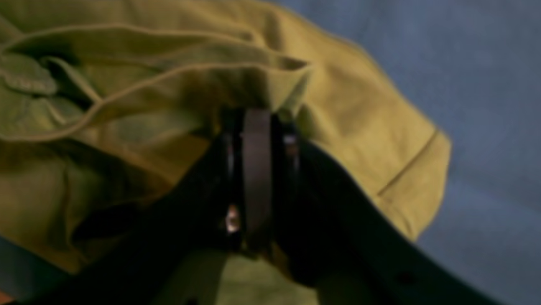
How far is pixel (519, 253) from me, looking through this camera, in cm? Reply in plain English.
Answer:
I'd estimate 17.6cm.
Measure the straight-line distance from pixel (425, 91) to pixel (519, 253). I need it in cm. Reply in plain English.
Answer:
It's about 9.7cm.
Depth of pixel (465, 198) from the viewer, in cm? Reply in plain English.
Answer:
Somewhere near 18.3cm.
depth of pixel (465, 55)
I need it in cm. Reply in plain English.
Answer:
Depth: 19.3cm.
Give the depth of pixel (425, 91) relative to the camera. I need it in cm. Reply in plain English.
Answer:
Around 19.4cm.
